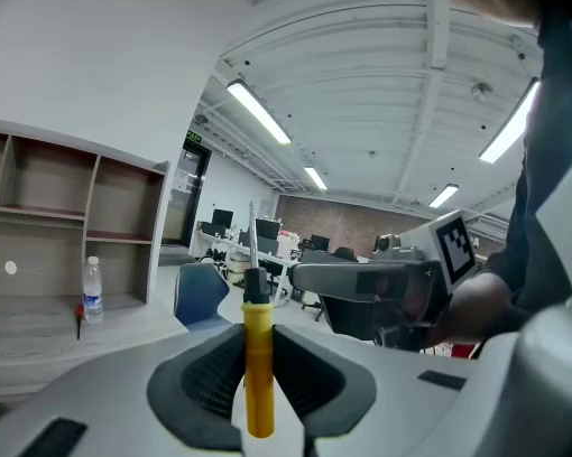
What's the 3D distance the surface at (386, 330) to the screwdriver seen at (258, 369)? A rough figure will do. Around 13 centimetres
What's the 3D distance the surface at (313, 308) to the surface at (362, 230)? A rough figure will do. Around 303 centimetres
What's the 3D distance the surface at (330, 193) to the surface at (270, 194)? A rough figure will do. Around 188 centimetres
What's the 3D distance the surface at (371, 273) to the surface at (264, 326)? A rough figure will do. Around 10 centimetres
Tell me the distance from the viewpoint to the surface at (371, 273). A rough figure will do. Around 14 centimetres
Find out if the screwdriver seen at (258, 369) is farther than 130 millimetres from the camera No
